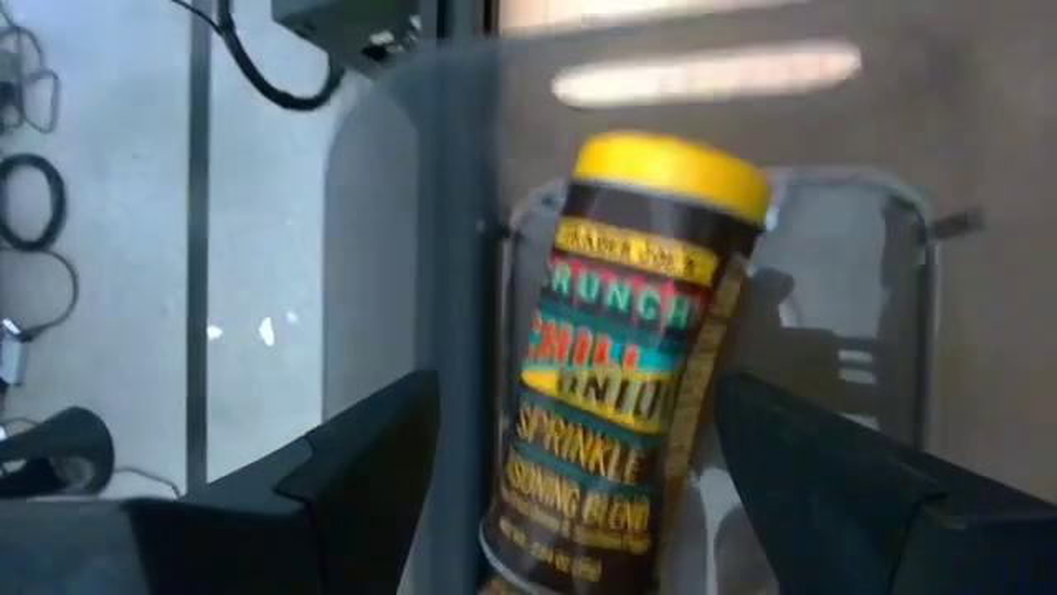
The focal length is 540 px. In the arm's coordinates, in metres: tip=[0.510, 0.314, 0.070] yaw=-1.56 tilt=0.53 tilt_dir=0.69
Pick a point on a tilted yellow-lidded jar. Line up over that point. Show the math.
Tilted yellow-lidded jar: pixel (636, 331)
Where the gripper would land: (591, 392)
Gap right in the image ≈ 0.010 m
Gap up in the image ≈ 0.013 m
Image right, in the arm's axes = (cos(yaw), sin(yaw)) = (cos(-1.56), sin(-1.56)) = (0.011, -1.000)
Image up, in the arm's axes = (-sin(yaw), cos(yaw)) = (1.000, 0.011)
Move = gap right × image right + gap up × image up = 0.010 × (0.011, -1.000) + 0.013 × (1.000, 0.011) = (0.013, -0.010) m
Goal = tip + move = (0.510, 0.314) + (0.013, -0.010) = (0.523, 0.304) m
Length of the move = √(0.013² + (-0.010)²) = 0.016 m
Lined up before the move (within 0.02 m)? 0.016 < 0.02, so yes
